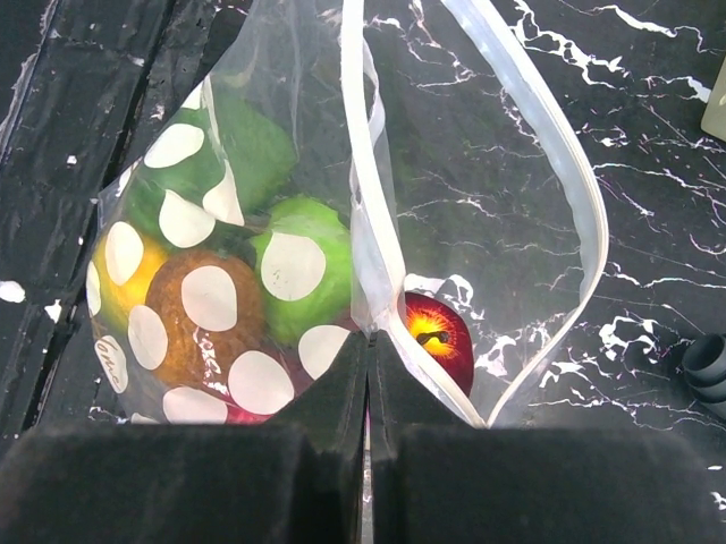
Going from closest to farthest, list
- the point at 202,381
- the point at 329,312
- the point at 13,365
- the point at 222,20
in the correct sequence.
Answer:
1. the point at 329,312
2. the point at 202,381
3. the point at 13,365
4. the point at 222,20

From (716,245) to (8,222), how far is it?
476 millimetres

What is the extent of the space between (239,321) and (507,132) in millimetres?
232

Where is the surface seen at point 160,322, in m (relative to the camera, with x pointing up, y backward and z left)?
(-0.022, -0.218, 0.089)

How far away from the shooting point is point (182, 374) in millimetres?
217

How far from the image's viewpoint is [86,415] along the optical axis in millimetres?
307

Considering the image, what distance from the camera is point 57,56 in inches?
12.64

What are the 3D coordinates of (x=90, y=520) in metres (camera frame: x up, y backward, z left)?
(-0.015, -0.030, 0.017)

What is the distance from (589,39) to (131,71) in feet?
1.04

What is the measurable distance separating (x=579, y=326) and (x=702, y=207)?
0.13 meters

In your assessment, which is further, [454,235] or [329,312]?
[454,235]

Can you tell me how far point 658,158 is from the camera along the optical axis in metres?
0.34

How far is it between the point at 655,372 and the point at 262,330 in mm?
279

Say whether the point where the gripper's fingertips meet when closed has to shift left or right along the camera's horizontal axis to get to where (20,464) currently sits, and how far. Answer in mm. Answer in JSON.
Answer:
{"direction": "left", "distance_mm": 24}

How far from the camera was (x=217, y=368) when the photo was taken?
21.1cm

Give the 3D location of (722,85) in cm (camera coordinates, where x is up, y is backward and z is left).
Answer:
(13.0, -33.4, -25.0)

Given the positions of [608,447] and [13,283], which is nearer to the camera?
[608,447]

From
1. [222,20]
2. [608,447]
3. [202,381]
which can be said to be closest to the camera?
[608,447]

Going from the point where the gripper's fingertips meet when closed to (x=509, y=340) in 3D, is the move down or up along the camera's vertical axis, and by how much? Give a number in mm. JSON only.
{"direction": "down", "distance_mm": 25}

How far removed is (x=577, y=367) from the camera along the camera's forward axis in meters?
0.33

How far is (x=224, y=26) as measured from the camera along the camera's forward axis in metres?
0.33

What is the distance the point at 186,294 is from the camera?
0.699 feet

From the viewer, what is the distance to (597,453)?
0.03 metres

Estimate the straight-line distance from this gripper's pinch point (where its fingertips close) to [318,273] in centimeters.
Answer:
4.9

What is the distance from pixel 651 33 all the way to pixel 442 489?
1.380 feet

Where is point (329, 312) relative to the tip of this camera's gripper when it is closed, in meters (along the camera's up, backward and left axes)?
(0.005, -0.040, 0.014)

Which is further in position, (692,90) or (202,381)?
(692,90)
